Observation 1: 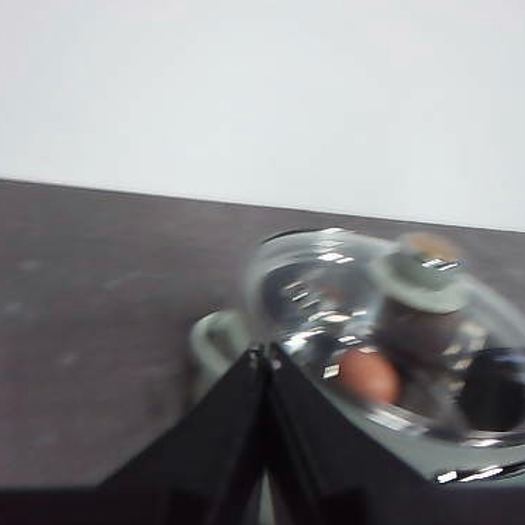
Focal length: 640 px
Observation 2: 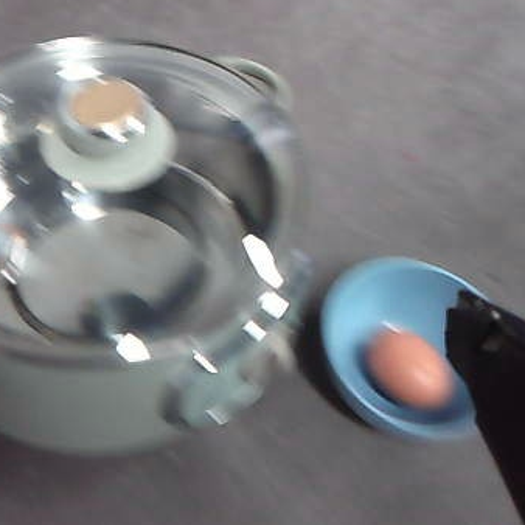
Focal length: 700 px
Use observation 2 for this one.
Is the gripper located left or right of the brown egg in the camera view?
left
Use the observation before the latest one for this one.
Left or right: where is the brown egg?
right
